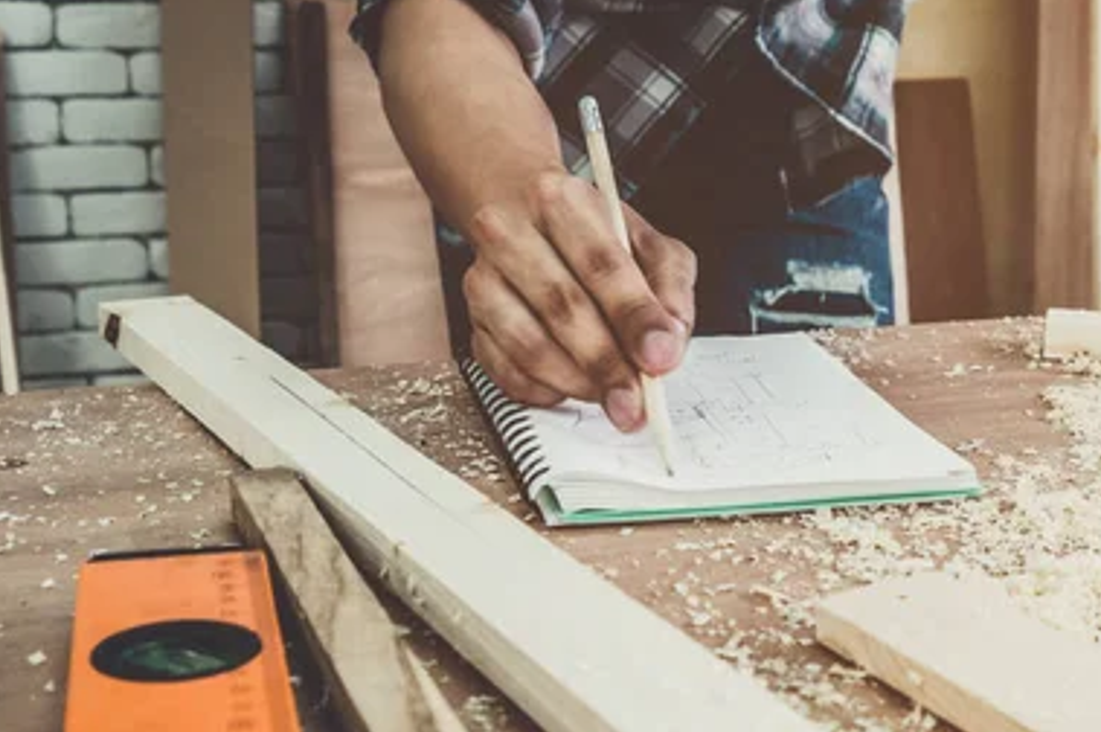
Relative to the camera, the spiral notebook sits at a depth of 0.941m.
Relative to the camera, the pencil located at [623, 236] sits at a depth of 0.951m.
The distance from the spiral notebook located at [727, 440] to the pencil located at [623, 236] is 0.096m.
